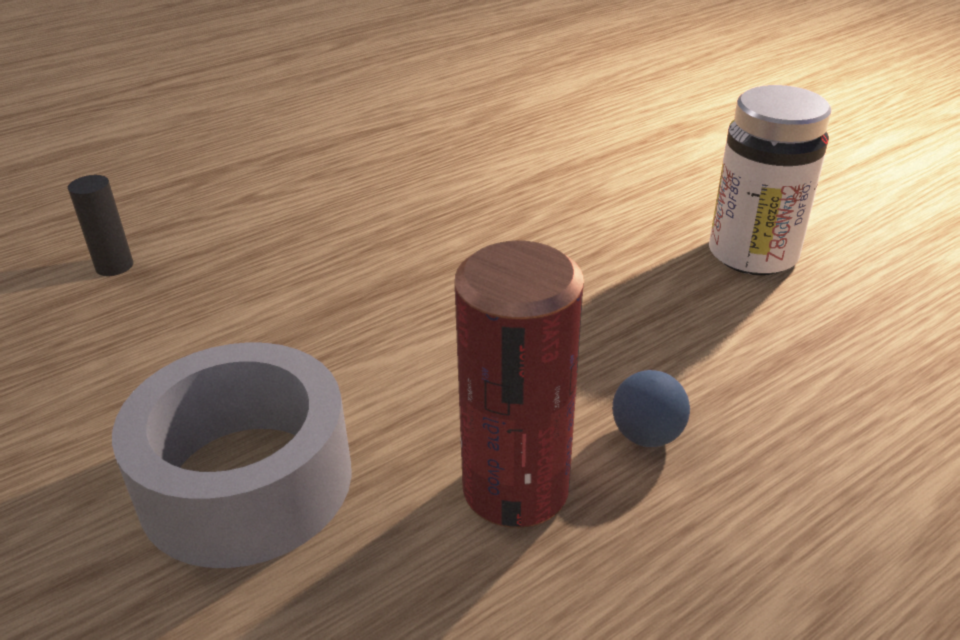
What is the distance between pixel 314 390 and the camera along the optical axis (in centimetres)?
43.3

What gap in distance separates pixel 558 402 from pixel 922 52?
2.403ft

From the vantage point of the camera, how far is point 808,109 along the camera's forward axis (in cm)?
53.1

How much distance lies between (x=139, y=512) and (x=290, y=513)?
72 millimetres

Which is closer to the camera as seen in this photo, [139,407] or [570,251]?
[139,407]

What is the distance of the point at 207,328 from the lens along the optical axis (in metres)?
0.552

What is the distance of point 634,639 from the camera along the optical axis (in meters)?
0.377

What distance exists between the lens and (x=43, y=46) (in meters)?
0.948

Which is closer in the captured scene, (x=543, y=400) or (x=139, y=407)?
(x=543, y=400)

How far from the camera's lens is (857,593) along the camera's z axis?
1.290 ft

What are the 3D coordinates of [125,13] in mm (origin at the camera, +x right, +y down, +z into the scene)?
(-413, -357, 1029)

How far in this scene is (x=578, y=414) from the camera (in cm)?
48.6

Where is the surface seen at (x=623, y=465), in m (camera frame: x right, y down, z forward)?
(0.074, 0.075, 0.456)

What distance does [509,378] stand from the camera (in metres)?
0.363

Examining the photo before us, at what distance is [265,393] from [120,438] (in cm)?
7.9

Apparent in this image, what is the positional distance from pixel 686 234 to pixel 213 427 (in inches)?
13.84

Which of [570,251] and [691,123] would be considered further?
[691,123]

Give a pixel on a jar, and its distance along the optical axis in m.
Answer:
[769, 178], 0.540 m
